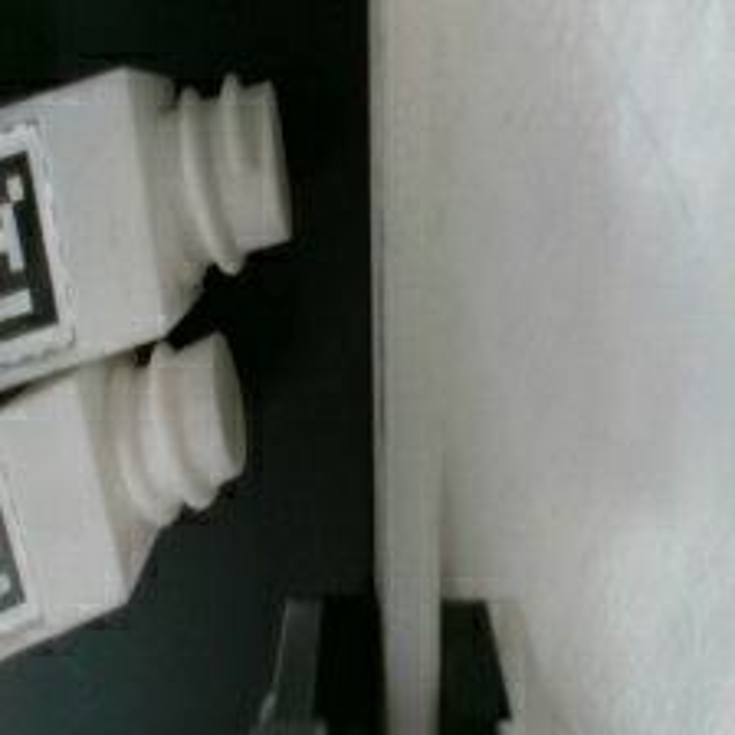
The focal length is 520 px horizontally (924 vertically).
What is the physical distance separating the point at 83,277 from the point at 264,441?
0.168 feet

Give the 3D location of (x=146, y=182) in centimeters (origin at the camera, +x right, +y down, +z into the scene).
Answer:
(-4.5, -2.0, 10.4)

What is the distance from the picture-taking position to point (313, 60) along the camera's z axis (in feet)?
0.42

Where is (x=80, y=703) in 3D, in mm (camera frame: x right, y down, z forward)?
(-85, 56, 151)

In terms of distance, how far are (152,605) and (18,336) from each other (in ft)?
0.20

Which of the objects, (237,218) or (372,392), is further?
(372,392)

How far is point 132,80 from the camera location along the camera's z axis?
0.339 feet

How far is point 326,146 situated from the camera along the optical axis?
0.432 feet

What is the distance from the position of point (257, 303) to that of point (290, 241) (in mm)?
13

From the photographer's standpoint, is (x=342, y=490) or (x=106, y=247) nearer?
(x=106, y=247)

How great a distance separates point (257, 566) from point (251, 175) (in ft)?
0.22

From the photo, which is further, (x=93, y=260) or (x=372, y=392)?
(x=372, y=392)

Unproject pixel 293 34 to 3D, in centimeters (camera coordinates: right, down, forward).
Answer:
(-1.9, -4.5, 12.8)

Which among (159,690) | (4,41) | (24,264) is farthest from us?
(159,690)

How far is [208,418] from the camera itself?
0.12 metres

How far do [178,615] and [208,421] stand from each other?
0.162ft

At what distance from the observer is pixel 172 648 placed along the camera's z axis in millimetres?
150

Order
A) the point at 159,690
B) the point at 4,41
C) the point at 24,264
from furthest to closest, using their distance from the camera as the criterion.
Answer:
the point at 159,690
the point at 4,41
the point at 24,264

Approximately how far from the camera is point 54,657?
0.15 metres

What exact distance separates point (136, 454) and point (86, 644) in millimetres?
55

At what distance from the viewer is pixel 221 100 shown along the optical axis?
0.11m

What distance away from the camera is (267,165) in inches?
4.39

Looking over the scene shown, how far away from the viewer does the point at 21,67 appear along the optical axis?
0.13 meters
